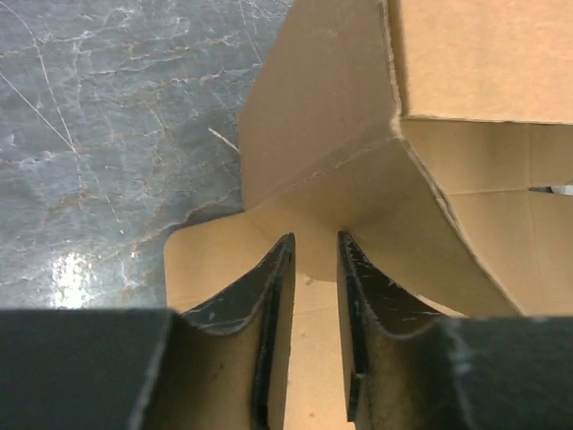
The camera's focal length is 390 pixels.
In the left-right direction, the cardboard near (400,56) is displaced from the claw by 0.020 m right.
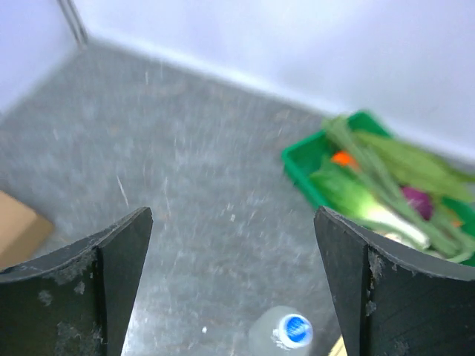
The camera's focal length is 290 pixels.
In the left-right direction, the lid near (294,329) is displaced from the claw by 0.062 m right.
